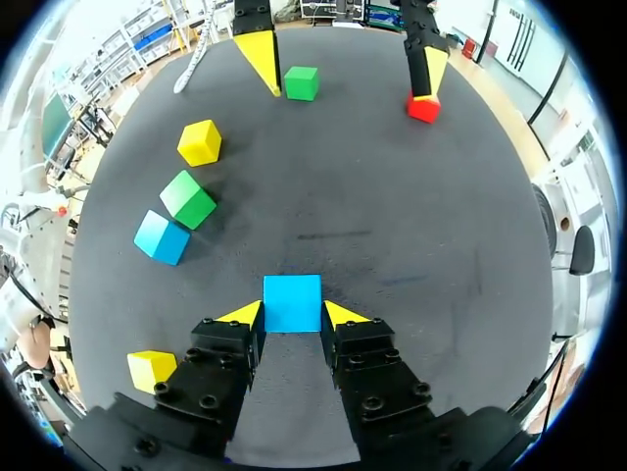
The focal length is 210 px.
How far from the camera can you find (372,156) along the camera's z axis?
0.17m

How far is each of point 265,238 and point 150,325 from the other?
0.428 ft

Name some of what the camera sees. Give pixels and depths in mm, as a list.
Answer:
- blue cube (292, 303): 101 mm

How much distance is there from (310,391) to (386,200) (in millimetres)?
152

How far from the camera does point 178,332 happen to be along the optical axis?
0.13 meters

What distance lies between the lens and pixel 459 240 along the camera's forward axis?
134 mm

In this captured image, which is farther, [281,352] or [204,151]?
[204,151]

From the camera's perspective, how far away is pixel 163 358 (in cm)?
10.6

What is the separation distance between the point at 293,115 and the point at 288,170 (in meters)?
0.07

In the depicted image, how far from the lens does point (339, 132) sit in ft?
0.58

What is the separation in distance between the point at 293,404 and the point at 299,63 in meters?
0.39

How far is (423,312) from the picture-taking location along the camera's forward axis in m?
0.12

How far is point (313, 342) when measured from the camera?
0.12 metres

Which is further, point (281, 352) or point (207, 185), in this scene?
point (207, 185)

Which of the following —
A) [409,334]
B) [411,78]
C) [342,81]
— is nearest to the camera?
[411,78]

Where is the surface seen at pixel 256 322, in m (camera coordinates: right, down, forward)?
(-0.019, 0.042, 0.084)

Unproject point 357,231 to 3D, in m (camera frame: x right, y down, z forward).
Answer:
(0.041, 0.002, 0.145)

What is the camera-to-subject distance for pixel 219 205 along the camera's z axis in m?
0.16
